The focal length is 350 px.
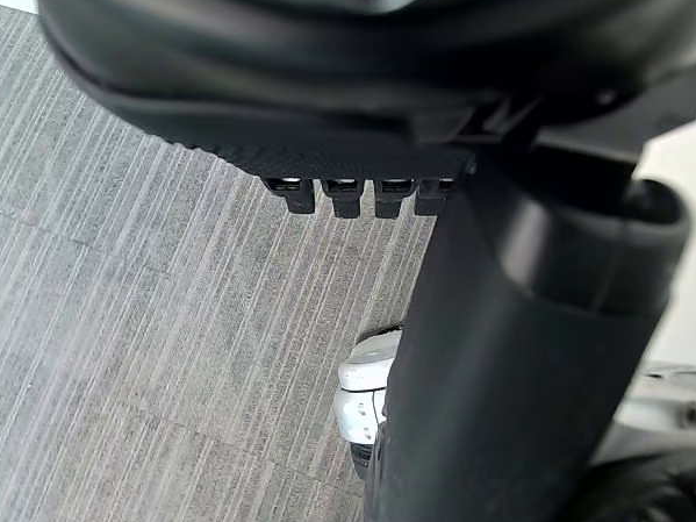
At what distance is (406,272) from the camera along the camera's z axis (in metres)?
0.618

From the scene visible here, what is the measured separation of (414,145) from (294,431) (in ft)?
2.038

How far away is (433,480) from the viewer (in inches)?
2.38

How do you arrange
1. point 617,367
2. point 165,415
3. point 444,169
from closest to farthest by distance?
point 617,367 → point 444,169 → point 165,415

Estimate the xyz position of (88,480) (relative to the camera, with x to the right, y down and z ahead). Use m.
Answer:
(-0.442, 0.375, 0.592)

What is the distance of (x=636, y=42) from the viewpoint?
0.041m

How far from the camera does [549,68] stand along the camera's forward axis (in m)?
0.043

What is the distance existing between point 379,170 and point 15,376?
33.39 inches

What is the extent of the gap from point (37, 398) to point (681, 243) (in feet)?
2.821

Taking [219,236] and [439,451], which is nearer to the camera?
[439,451]

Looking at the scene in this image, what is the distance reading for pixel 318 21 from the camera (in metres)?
0.040

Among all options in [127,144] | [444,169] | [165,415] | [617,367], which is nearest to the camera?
[617,367]

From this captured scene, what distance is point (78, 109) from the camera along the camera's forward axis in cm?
71.1

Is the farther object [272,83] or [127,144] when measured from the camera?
[127,144]

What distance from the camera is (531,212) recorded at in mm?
43

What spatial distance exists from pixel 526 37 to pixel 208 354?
665mm

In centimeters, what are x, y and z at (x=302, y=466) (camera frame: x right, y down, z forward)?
(-7.5, 34.4, 57.2)

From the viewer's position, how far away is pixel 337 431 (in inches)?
22.68

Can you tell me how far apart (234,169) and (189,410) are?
445mm

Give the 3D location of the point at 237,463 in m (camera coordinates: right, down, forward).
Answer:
(-0.185, 0.342, 0.581)

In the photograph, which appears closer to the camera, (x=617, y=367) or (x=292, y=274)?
(x=617, y=367)

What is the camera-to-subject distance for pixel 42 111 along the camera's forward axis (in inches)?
28.12

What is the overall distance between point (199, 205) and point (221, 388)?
33.9 centimetres
